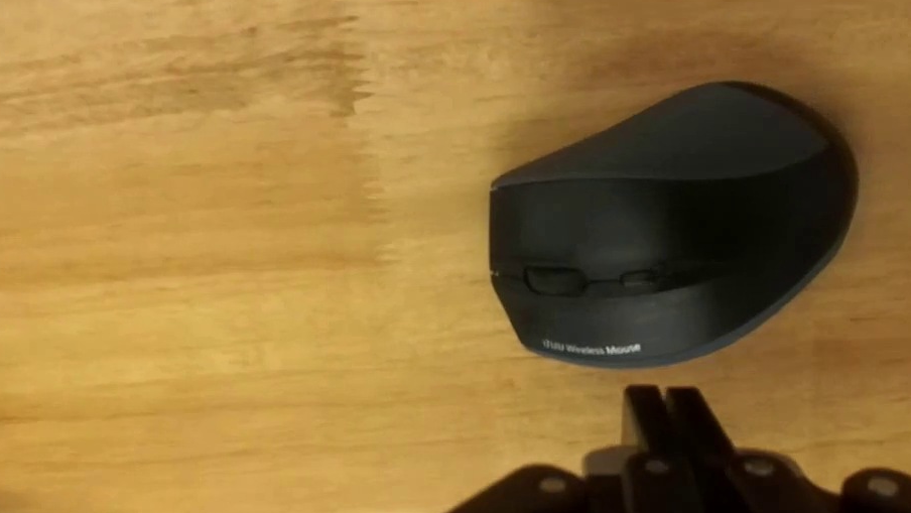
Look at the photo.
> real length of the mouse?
It's 4.0 in long.
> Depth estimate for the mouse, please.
7.3 in, roughly.
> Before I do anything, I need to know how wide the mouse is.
roughly 2.6 in
